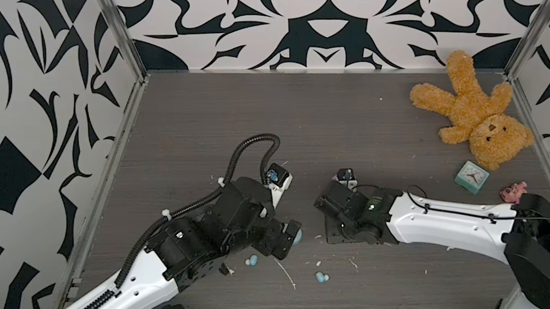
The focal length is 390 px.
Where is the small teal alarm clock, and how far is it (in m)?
(470, 175), 0.991 m
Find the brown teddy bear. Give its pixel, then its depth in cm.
(496, 137), 98.1 cm
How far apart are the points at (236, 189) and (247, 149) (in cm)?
6.1
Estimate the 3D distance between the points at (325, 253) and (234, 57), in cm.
67.2
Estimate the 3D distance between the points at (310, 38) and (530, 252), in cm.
87.1
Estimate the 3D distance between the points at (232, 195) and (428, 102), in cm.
71.8
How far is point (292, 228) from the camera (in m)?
0.68
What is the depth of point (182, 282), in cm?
51.7
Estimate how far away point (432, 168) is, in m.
0.99
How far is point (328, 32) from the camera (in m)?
1.18
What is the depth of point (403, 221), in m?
0.58
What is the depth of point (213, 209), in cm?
56.7
